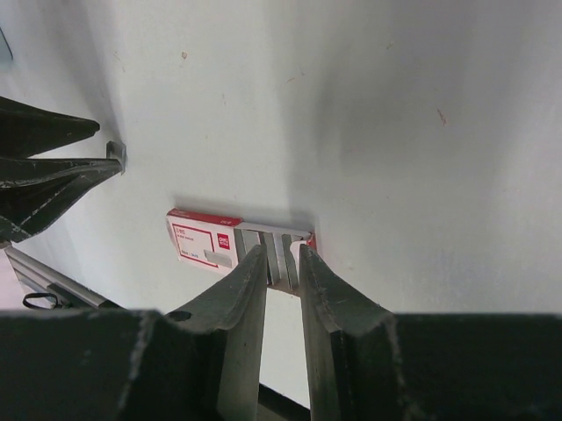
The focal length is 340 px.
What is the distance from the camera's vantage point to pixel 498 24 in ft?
0.352

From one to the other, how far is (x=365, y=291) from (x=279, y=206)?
0.213 ft

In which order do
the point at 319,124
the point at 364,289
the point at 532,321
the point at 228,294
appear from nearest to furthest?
1. the point at 532,321
2. the point at 228,294
3. the point at 319,124
4. the point at 364,289

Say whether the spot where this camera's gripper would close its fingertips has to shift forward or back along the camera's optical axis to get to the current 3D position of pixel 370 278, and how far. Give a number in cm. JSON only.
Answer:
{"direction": "forward", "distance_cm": 2.4}

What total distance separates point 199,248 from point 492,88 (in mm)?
187

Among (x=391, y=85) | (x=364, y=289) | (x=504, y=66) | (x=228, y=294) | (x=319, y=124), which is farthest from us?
(x=364, y=289)

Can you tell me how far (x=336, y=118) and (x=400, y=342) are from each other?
132mm

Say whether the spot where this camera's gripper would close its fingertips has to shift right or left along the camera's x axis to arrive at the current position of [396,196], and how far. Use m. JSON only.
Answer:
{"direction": "right", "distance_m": 0.050}

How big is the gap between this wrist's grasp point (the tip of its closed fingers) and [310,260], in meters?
0.033

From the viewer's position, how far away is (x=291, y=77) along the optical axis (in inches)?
6.22

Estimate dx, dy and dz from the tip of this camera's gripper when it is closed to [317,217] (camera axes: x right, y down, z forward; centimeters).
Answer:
(1.8, -1.4, 3.0)

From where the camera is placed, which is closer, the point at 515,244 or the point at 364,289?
the point at 515,244

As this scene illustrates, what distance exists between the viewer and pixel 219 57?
179mm

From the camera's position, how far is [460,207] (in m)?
0.135

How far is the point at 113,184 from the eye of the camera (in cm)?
30.0

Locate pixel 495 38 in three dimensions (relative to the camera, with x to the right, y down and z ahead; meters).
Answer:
(0.068, -0.056, 0.109)

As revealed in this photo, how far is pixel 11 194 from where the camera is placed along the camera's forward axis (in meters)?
0.214

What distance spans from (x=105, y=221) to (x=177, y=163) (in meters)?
0.154

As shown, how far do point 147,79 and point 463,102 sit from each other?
7.42 inches

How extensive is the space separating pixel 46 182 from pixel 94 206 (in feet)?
0.400

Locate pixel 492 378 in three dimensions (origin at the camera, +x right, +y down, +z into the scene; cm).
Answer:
(1.8, 1.5, 3.0)

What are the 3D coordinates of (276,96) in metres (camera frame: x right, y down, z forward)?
(-0.004, -0.057, 0.167)

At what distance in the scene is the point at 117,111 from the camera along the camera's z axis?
0.837ft

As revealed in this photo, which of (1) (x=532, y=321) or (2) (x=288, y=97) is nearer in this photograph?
(1) (x=532, y=321)

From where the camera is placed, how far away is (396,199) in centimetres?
15.0

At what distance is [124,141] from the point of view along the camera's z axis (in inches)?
10.40
